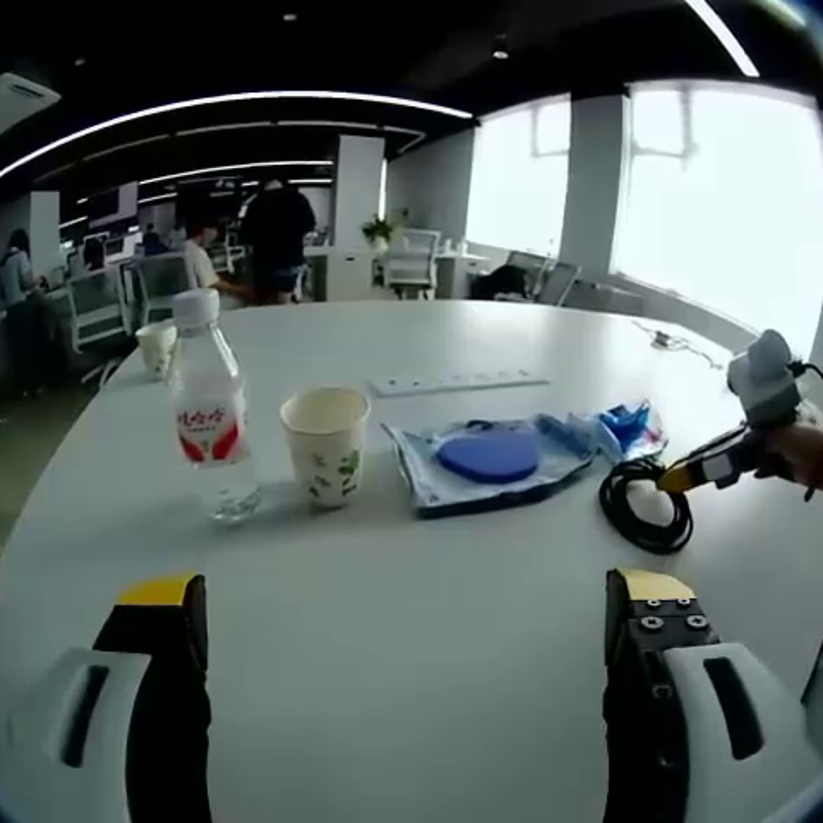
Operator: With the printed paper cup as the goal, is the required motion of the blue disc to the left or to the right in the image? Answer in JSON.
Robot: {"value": "left"}
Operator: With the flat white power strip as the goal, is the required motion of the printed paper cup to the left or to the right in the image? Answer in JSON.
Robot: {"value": "right"}
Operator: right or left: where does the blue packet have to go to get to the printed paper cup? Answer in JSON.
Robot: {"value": "left"}
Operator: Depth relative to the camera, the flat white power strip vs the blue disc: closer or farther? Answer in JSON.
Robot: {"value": "farther"}
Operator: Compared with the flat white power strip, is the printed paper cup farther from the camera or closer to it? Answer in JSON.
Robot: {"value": "closer"}
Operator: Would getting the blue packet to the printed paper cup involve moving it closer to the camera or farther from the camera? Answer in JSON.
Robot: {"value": "closer"}
